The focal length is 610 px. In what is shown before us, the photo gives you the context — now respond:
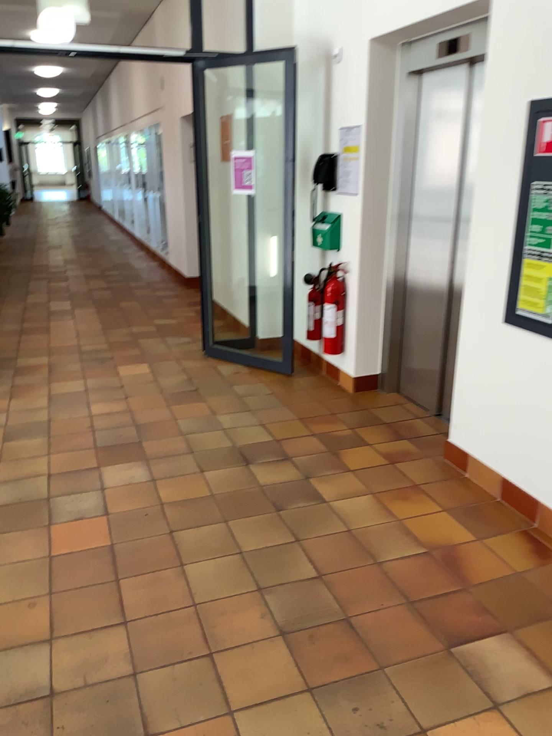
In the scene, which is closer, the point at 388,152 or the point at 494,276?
the point at 494,276

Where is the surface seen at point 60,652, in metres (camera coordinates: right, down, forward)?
(-0.71, 0.97, 2.03)

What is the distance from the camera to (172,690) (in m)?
1.89

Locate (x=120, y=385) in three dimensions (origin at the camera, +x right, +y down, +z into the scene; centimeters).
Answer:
(-111, 18, 439)

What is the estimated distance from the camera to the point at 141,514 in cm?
281

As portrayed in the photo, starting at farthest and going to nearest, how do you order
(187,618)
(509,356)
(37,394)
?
(37,394) → (509,356) → (187,618)

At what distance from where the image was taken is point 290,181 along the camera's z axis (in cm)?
429

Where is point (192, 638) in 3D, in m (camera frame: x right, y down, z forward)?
(-0.28, 0.95, 2.09)

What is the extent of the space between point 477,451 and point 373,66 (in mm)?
2396

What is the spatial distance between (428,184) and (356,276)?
2.44 ft

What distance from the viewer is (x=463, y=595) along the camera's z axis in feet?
7.57

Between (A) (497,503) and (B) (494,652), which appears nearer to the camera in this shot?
(B) (494,652)

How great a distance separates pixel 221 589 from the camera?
7.63 feet

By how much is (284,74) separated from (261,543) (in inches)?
122

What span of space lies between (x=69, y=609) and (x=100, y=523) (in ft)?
1.82

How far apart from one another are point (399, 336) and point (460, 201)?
3.35 feet

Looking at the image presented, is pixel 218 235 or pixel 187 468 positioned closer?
pixel 187 468

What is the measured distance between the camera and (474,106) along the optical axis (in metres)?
3.42

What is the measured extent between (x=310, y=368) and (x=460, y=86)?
2201 millimetres

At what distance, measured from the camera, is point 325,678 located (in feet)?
6.32

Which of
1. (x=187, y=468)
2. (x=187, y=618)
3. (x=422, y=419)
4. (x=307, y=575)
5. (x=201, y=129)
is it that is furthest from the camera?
(x=201, y=129)

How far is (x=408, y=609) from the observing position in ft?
7.31

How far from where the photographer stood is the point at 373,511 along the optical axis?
2.86 meters
